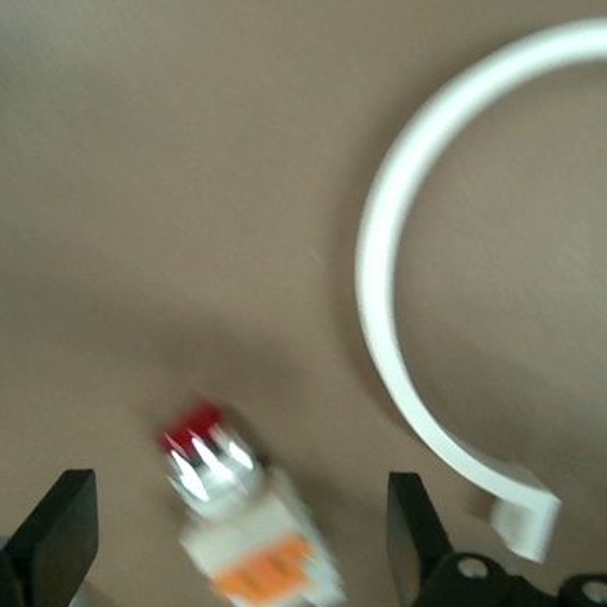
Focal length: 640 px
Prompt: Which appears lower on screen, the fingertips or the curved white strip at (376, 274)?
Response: the fingertips

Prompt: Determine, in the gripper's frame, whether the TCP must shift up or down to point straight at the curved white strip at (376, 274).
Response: up

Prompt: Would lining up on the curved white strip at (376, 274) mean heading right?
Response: yes

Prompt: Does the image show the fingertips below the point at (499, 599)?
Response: no

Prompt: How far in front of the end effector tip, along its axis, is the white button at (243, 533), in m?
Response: 0.041 metres

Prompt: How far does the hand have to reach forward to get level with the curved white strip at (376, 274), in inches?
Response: 1.9 inches

